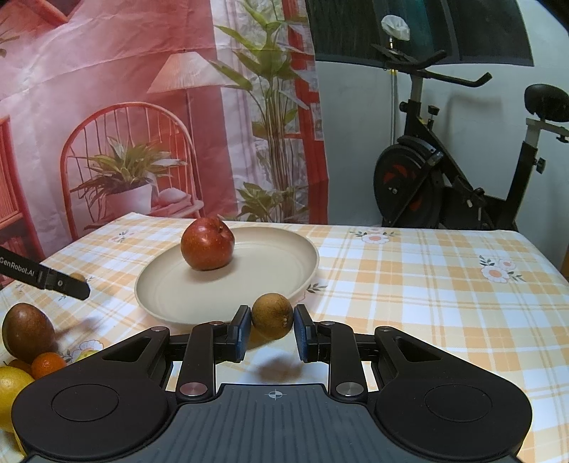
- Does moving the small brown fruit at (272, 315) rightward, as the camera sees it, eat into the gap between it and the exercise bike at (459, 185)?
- yes
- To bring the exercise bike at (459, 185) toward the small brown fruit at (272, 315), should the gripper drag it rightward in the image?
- no
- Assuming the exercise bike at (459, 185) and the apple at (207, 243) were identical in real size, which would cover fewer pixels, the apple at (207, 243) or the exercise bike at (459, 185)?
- the exercise bike
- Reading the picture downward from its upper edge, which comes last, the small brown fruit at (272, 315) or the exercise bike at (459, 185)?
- the small brown fruit
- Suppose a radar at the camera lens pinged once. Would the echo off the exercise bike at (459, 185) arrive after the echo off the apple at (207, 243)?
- yes
